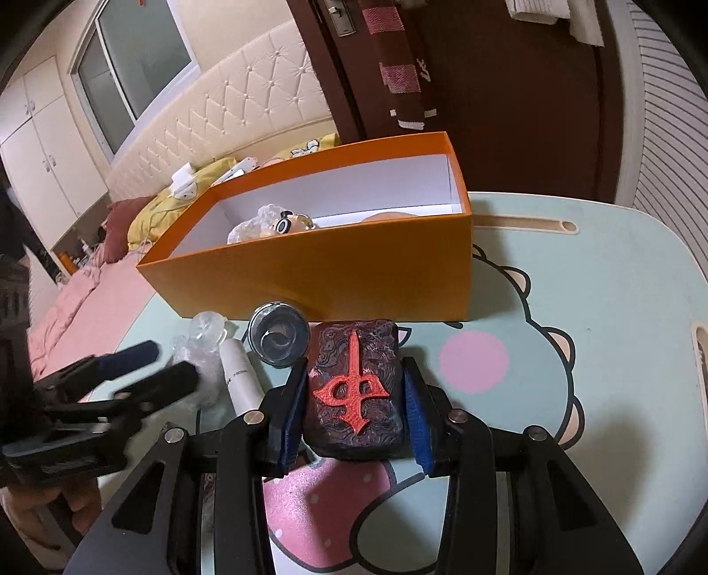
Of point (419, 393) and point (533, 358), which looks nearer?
point (419, 393)

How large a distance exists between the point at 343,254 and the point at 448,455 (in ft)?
0.29

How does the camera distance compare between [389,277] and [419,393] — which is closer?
[419,393]

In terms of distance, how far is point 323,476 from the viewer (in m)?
0.10

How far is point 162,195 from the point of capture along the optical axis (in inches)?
34.95

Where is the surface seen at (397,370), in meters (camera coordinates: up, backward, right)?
(-0.029, -0.102, 0.017)

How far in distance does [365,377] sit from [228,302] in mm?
122

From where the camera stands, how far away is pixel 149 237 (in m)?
0.77

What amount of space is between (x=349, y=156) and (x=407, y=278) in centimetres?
13.1

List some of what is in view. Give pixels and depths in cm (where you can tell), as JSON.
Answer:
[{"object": "mint table", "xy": [597, 309]}, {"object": "orange box", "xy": [336, 274], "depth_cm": 13.0}]

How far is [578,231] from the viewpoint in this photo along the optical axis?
0.15 m

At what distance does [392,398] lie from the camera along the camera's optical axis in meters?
0.10

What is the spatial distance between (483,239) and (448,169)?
0.06m

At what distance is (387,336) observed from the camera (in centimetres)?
11.1

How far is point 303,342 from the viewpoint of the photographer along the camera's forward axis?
14.8cm

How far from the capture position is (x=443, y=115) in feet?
1.75

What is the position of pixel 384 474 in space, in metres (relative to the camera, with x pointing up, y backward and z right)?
(-0.075, -0.097, 0.013)

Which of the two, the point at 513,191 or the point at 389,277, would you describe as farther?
the point at 513,191
